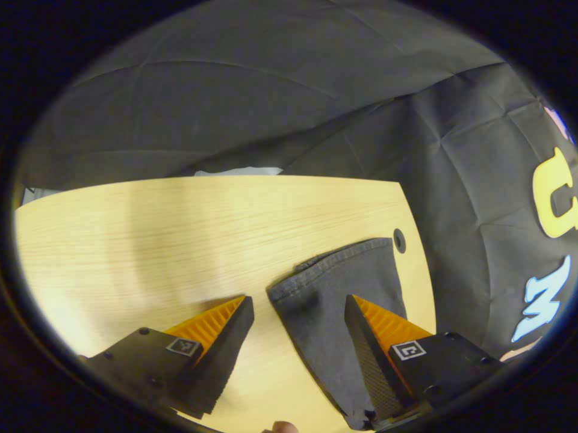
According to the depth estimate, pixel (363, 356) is 73 millimetres from the camera.
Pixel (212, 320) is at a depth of 95 millimetres.
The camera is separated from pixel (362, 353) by 77 millimetres.
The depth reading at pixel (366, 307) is 113 millimetres.
